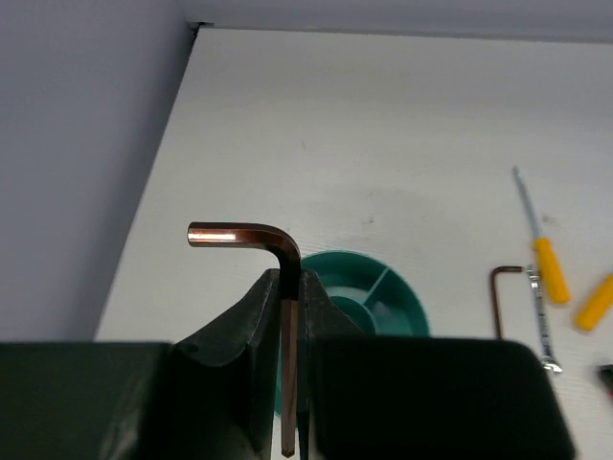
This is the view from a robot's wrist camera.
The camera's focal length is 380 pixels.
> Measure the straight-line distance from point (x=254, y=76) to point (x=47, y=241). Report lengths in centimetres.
33.5
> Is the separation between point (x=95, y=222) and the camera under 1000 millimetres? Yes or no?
Yes
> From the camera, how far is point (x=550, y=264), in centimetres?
37.6
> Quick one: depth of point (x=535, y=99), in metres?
0.460
